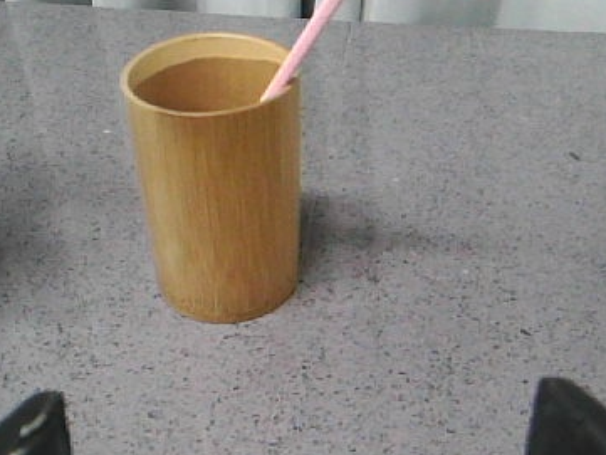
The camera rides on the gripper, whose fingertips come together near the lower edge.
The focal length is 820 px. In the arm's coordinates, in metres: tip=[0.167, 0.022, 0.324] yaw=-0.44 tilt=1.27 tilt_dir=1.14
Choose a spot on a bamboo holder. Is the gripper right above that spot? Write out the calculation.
Bamboo holder: at (214, 148)
Spot straight below the gripper: below the picture
Offset right in the picture ~ -0.045 m
Offset up in the picture ~ 0.230 m
Picture right, in the arm's axes = (cos(yaw), sin(yaw)) = (cos(-0.44), sin(-0.44)) = (0.905, -0.426)
Picture up, in the arm's axes = (-sin(yaw), cos(yaw)) = (0.426, 0.905)
Move = offset right * picture right + offset up * picture up = -0.045 * (0.905, -0.426) + 0.230 * (0.426, 0.905) = (0.057, 0.227) m
New position = tip + move = (0.167, 0.022) + (0.057, 0.227) = (0.224, 0.249) m
Distance to move = sqrt(0.057**2 + 0.227**2) = 0.234 m
Lined up (within 0.02 m)? 0.234 >= 0.02, so no
